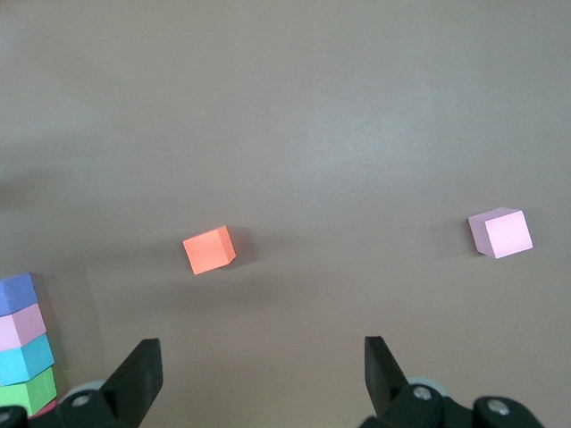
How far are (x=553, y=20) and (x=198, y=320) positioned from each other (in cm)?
77.9

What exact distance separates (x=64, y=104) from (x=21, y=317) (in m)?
0.390

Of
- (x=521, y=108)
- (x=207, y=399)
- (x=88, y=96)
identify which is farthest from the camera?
(x=207, y=399)

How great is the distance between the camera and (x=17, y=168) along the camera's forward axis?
63.4 centimetres

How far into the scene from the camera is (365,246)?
60.3cm

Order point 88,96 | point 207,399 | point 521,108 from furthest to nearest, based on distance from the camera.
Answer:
point 207,399, point 88,96, point 521,108

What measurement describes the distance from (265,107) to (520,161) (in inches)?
17.20

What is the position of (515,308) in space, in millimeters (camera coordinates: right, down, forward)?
(401, 165, 595)

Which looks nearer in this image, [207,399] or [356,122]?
[356,122]

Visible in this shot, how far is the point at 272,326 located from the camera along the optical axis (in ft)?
2.062

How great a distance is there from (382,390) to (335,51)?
0.566 meters

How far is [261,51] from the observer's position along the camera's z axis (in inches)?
23.00

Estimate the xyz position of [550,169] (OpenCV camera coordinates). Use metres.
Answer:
(0.442, -0.074, 0.568)

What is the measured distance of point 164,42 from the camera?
23.38 inches

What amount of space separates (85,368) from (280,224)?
473 mm

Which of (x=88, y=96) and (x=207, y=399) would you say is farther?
(x=207, y=399)

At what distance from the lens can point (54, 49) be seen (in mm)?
608

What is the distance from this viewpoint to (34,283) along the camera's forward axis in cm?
65.5

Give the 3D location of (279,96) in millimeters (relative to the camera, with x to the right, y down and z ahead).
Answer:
(-11, -199, 589)

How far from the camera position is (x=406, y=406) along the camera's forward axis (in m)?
0.098

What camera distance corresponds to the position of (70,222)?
25.06 inches

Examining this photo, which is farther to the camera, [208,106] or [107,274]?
[107,274]

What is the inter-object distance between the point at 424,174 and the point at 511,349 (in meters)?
0.348
